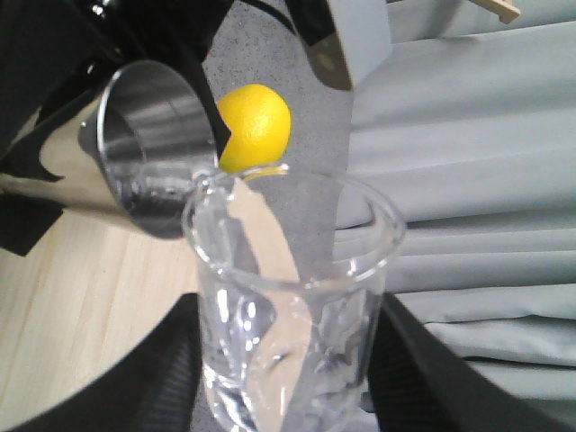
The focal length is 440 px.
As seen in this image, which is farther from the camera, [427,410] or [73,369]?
[73,369]

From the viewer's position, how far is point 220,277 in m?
0.100

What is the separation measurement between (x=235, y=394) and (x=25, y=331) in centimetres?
15.1

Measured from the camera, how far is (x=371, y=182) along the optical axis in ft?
2.391

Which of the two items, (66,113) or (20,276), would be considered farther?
(20,276)

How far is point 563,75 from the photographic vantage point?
0.668m

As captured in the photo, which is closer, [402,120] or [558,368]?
[558,368]

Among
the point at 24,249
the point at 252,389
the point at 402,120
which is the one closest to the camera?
the point at 252,389

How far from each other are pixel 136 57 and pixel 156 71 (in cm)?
3.1

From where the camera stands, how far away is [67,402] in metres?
0.069

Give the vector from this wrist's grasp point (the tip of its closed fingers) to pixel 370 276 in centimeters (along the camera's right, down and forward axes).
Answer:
(3.2, -0.3, 6.3)

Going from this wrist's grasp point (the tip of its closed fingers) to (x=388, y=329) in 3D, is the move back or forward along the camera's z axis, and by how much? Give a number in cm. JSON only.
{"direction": "back", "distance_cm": 1.9}

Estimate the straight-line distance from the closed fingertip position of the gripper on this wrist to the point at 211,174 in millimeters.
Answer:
53

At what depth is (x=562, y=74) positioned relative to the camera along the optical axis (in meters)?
0.668

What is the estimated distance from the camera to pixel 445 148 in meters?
0.721

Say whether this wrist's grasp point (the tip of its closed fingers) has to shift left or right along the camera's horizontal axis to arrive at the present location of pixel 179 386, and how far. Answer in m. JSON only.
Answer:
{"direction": "left", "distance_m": 0.024}

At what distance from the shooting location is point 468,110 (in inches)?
28.89

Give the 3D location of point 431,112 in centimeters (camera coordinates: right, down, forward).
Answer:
(24.0, -16.1, 75.5)

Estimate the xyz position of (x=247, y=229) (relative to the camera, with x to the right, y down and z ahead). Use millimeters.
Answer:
(-14, 7, 144)

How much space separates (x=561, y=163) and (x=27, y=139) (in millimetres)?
651

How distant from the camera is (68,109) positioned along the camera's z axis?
0.119m

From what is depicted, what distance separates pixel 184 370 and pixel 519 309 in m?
0.537

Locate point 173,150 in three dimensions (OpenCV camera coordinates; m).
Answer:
(-0.036, -0.017, 0.133)

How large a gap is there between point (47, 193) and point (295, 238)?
0.078 metres

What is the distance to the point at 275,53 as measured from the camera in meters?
0.536

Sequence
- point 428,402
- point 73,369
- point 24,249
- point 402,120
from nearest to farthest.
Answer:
point 428,402
point 24,249
point 73,369
point 402,120
